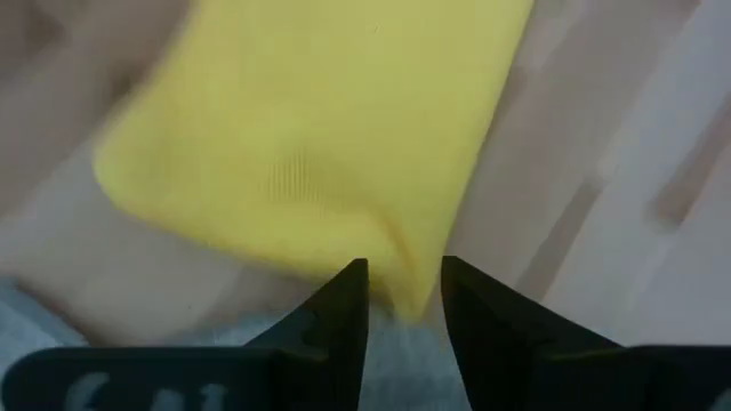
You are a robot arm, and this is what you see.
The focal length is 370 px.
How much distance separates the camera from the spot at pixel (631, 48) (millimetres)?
approx. 176 millimetres
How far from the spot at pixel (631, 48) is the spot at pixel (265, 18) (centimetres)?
approx. 17.2 centimetres
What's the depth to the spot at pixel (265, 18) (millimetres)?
approx. 159 millimetres
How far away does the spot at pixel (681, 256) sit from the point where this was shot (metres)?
approx. 0.154 metres
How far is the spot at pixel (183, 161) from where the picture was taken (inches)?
approx. 5.6 inches
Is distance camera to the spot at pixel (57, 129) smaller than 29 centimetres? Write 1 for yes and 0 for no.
1
